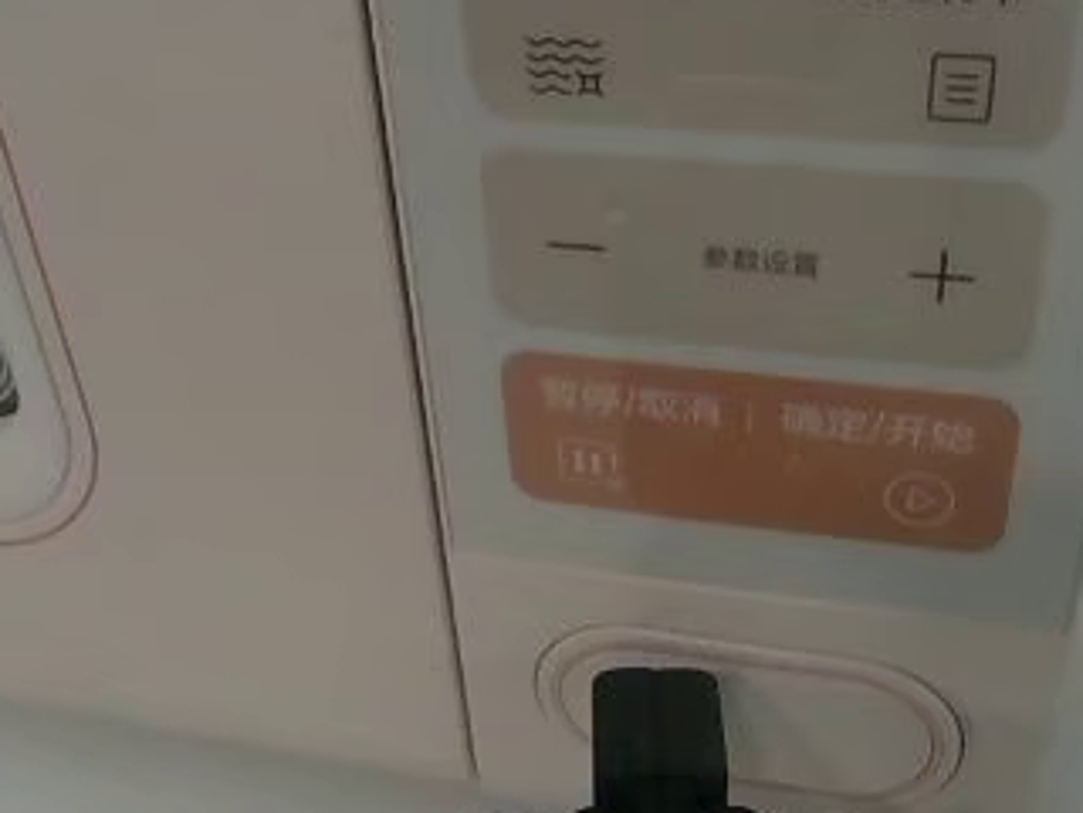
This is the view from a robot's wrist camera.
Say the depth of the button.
17.7 cm.

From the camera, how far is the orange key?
The orange key sits about 15.6 cm away.

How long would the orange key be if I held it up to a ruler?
Somewhere around 5.9 cm.

